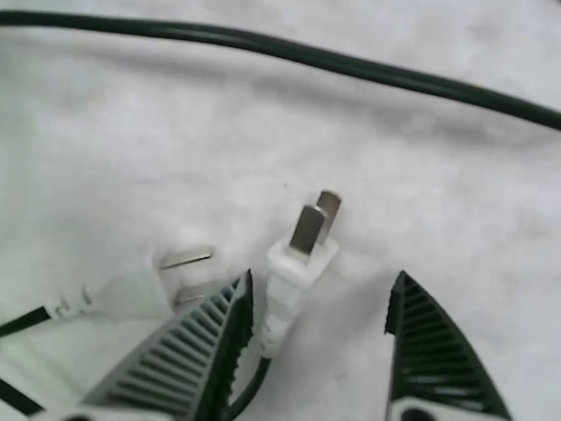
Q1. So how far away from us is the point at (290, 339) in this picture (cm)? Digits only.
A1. 14

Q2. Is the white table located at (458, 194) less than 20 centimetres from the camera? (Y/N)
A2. Y

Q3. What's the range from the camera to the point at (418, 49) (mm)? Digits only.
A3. 103

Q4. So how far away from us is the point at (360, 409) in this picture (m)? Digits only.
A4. 0.15

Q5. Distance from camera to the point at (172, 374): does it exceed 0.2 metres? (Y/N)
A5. N

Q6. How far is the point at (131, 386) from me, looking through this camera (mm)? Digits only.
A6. 86

